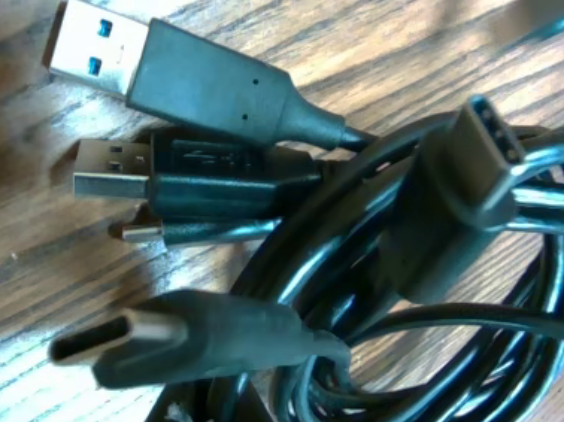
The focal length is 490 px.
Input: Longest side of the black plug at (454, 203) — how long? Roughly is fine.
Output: 3 cm end to end.
